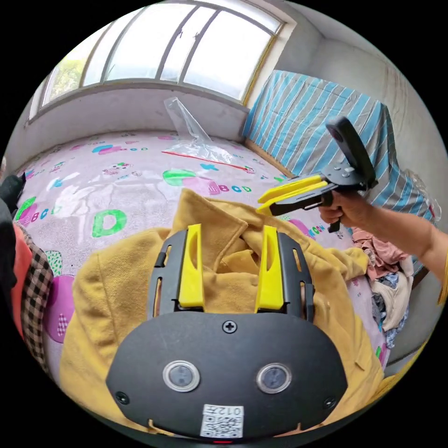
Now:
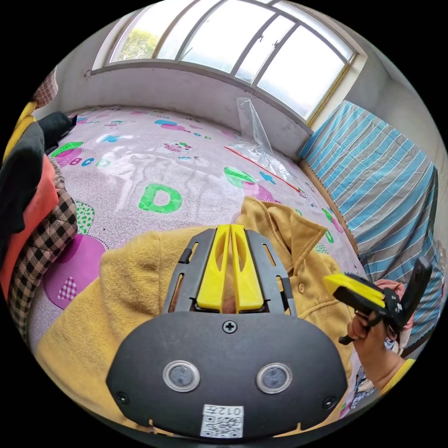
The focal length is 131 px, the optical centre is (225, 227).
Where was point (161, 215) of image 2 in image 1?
[112, 237]
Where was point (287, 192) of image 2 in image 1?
[232, 174]
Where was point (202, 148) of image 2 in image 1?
[139, 161]
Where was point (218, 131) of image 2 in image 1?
[155, 139]
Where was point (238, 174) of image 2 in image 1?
[177, 174]
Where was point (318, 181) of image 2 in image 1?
[265, 153]
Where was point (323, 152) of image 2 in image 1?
[263, 125]
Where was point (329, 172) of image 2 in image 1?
[273, 142]
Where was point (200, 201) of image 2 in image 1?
[143, 212]
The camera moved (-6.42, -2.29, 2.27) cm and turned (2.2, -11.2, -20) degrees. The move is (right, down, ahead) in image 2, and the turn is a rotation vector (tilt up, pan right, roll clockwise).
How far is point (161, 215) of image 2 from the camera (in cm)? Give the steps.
Same point in image 1: (112, 237)
Lens distortion: too large to triangulate
Depth by eye ≈ 23.1 cm
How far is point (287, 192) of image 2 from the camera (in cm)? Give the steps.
Same point in image 1: (232, 174)
Lens distortion: too large to triangulate
Depth by eye ≈ 58.5 cm
